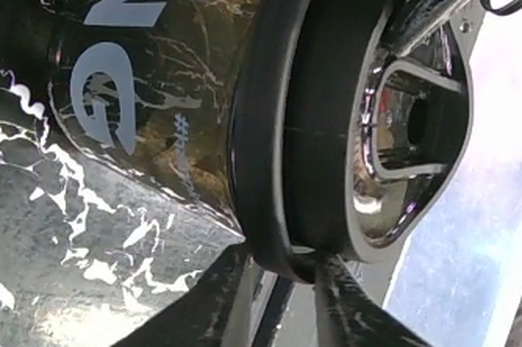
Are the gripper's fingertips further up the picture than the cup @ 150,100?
No
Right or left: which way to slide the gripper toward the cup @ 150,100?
Left
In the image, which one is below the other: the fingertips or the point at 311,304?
The point at 311,304
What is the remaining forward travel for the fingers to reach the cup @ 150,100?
2.4cm
